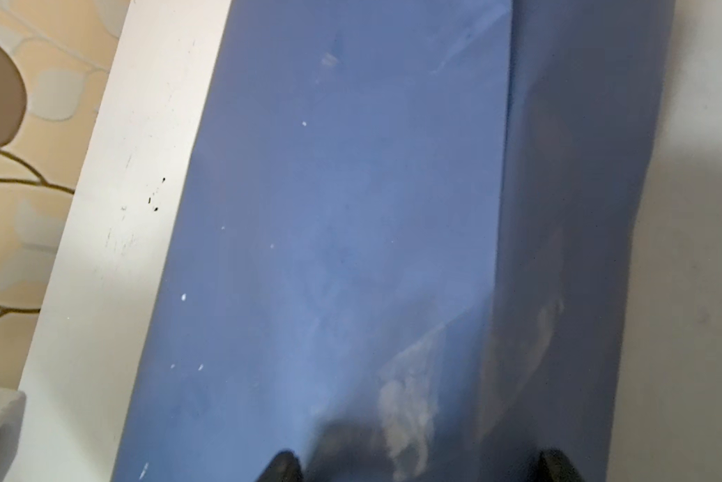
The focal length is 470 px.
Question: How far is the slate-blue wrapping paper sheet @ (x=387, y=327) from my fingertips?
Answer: It's 2.9 cm.

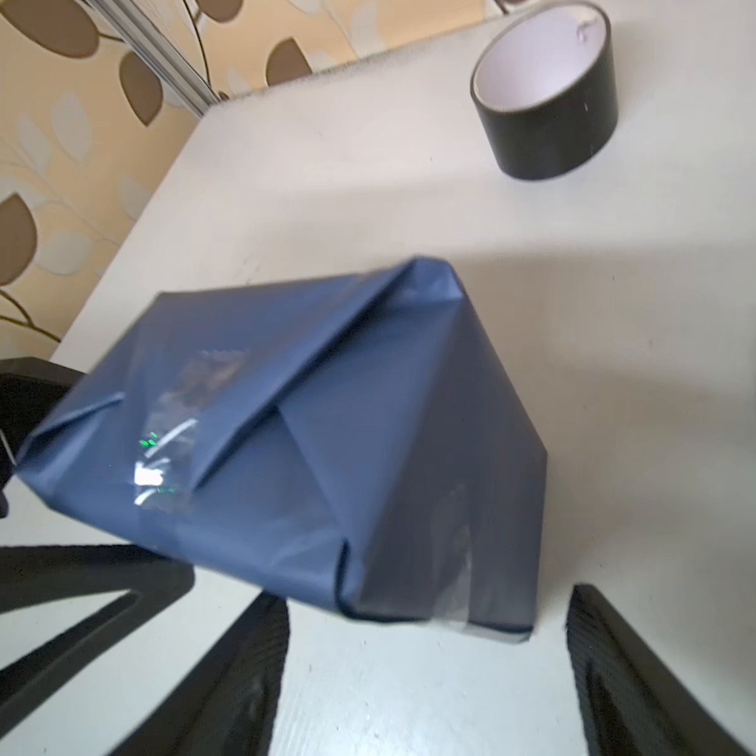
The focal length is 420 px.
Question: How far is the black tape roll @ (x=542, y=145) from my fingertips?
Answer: It's 24.7 cm.

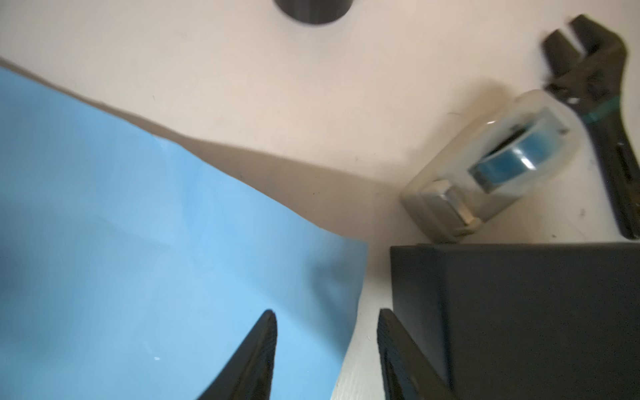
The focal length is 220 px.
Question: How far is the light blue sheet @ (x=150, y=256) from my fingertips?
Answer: It's 15.4 cm.

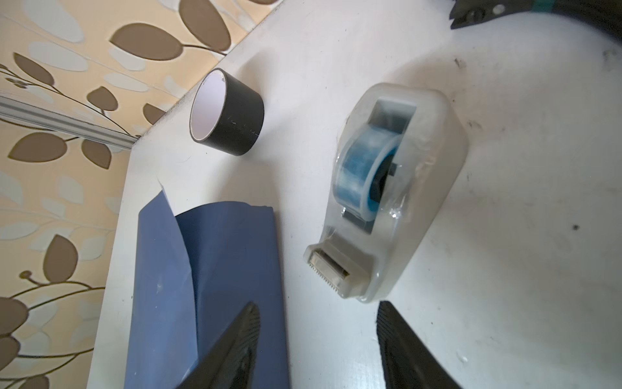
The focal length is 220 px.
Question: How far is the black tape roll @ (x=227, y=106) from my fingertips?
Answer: It's 21.0 cm.

